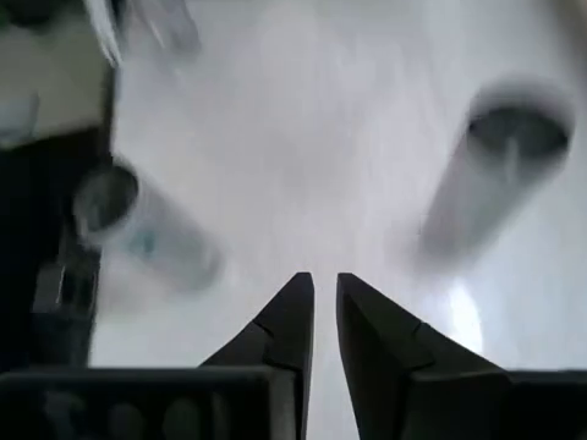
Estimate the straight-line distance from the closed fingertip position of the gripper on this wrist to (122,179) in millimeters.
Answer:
188

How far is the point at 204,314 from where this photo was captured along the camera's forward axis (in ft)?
1.224

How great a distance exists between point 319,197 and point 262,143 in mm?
91

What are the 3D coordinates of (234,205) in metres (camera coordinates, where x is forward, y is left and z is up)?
(0.409, 0.060, 0.014)

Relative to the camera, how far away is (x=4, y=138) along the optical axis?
52.1cm

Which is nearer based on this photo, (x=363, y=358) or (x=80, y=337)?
(x=363, y=358)

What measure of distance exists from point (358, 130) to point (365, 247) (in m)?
0.126

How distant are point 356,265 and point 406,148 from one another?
12.9 cm

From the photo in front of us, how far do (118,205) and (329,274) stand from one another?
0.196m

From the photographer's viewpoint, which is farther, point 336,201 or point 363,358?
point 336,201

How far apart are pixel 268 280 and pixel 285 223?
0.192 feet

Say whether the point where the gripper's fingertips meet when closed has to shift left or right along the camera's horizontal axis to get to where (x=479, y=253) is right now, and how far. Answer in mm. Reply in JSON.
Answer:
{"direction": "right", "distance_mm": 153}

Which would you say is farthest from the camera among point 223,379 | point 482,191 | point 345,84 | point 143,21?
point 143,21

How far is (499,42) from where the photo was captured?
422mm

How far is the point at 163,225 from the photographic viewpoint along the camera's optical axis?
0.260 metres

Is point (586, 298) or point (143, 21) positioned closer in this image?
point (586, 298)

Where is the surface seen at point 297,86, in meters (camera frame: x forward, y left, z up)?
(0.449, -0.005, 0.150)

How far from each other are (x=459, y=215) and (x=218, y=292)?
22.2cm

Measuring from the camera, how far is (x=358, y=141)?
1.344 feet

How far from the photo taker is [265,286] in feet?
1.222

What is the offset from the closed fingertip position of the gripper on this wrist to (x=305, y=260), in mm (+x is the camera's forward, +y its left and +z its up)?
(266, -1, -20)

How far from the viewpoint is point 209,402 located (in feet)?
0.114

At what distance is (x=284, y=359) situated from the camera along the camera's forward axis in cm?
6.2

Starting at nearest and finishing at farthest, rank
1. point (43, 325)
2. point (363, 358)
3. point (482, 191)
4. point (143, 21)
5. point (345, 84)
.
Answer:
point (363, 358)
point (482, 191)
point (43, 325)
point (345, 84)
point (143, 21)

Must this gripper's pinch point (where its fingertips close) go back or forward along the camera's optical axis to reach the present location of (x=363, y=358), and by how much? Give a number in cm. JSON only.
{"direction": "back", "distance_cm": 2.8}

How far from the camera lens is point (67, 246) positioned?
368mm

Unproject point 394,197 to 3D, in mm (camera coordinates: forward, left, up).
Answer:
(382, -96, 21)
